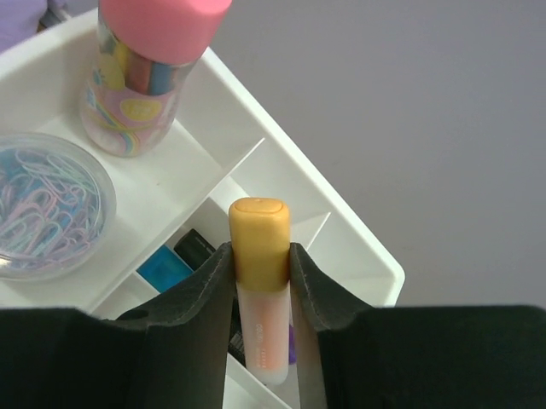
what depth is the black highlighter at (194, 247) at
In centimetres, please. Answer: 19.7 cm
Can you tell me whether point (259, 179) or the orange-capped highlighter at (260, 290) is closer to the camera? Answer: the orange-capped highlighter at (260, 290)
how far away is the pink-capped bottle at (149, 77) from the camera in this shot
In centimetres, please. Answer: 13.9 cm
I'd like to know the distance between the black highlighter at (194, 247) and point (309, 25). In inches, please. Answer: 7.7 in
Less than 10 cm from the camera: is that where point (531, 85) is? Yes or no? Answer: no
